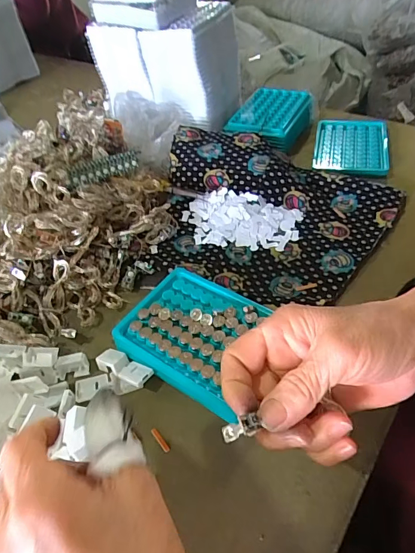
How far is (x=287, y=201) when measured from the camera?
18.91 inches

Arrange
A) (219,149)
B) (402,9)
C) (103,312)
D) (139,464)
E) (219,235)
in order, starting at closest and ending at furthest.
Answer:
(139,464)
(103,312)
(219,235)
(219,149)
(402,9)

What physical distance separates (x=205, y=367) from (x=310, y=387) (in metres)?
0.120

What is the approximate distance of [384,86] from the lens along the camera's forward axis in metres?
1.512

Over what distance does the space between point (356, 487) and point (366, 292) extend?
18.2 cm

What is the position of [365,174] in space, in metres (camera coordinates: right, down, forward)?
(0.206, -0.132, 0.510)

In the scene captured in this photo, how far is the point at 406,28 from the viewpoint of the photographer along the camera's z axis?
4.603ft

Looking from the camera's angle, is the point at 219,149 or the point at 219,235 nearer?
the point at 219,235

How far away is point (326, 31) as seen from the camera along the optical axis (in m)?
1.832

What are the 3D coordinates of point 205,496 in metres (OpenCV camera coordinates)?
(-0.001, 0.155, 0.278)

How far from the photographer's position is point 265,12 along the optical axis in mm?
1815

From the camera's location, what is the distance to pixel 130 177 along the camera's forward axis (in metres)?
0.509

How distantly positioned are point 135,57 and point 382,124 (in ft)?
1.213

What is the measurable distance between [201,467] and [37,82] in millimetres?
923

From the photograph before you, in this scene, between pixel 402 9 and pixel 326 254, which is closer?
pixel 326 254

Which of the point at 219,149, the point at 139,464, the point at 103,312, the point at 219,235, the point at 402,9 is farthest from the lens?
the point at 402,9

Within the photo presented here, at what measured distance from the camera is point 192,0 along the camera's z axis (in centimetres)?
52.5

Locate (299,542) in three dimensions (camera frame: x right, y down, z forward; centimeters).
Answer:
(5.9, 17.2, 25.4)

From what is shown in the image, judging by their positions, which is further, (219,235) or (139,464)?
(219,235)

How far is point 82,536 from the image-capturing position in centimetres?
16.4

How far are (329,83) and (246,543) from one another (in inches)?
66.95

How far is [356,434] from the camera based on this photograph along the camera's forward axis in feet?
0.959

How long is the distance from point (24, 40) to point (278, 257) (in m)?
0.811
